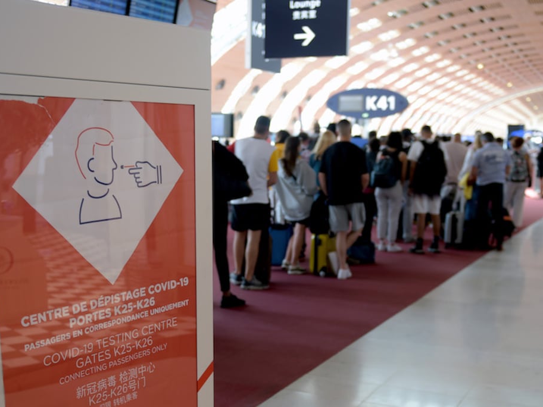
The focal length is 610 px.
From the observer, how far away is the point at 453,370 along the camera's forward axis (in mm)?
4045

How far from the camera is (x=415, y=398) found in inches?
141

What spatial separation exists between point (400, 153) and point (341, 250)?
221 centimetres

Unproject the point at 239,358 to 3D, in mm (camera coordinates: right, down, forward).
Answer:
(-226, 1080, 4239)

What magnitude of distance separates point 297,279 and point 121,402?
491 centimetres

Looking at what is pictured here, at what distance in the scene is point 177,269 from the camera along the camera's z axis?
215 centimetres

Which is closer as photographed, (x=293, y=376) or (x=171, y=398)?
(x=171, y=398)

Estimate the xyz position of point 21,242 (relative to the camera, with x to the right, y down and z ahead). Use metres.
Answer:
(-0.70, 0.11, 1.70)

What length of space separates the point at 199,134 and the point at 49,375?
93 centimetres

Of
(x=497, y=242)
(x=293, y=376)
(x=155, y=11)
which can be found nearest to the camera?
(x=155, y=11)

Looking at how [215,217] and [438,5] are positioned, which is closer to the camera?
[215,217]

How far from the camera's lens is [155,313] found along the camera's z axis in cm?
209

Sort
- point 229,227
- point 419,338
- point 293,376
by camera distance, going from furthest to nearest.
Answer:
point 229,227 > point 419,338 > point 293,376

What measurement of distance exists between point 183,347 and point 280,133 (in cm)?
591

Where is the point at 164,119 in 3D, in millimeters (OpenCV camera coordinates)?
(-360, -282, 2051)

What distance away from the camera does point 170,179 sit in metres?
2.09

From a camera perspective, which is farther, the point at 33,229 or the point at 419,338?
the point at 419,338

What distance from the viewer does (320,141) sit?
7347 millimetres

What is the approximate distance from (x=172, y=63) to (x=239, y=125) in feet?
152

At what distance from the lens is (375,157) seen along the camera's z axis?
8.54m

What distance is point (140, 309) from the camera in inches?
80.2

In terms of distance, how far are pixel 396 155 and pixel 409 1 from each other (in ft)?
92.2

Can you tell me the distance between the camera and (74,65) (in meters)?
1.80
